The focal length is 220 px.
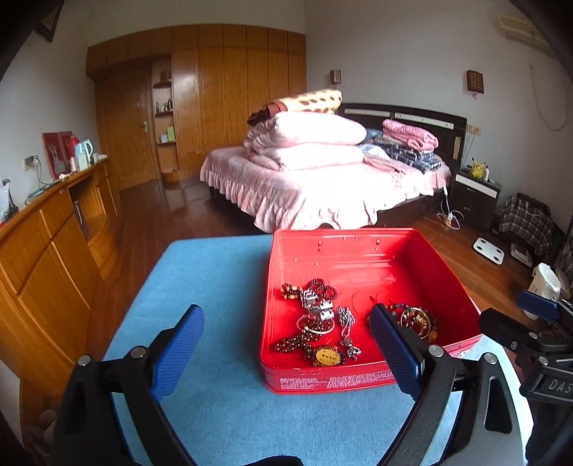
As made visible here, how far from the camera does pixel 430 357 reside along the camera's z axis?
6.2 cm

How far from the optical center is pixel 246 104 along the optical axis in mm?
2883

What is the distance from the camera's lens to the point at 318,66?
2.765 m

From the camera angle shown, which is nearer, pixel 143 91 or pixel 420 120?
pixel 420 120

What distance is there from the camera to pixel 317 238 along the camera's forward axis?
34.9 centimetres

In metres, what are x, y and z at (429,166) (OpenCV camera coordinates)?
(1.118, -0.610, 1.376)

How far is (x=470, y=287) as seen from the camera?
3.096ft

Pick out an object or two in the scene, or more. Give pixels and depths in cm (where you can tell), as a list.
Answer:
- wooden sideboard (53, 229)
- wardrobe (215, 96): 258.5 cm
- blue cloth (215, 272): 35.8 cm
- bed (322, 183): 97.3 cm
- round yellow pendant (327, 355): 22.2 cm
- red tin box (357, 247): 35.9 cm

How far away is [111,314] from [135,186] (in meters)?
2.990

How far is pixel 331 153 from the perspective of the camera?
1.159 m

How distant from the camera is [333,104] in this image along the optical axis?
1084mm

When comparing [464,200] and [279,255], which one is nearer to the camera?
[279,255]

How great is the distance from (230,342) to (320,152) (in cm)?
110.4

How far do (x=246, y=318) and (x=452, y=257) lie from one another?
1513 mm

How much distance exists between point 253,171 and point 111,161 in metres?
1.793

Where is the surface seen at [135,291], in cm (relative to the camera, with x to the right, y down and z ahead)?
(-88.4, 27.7, 104.2)

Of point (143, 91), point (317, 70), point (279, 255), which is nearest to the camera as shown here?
point (279, 255)

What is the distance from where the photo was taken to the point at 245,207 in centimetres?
128.1
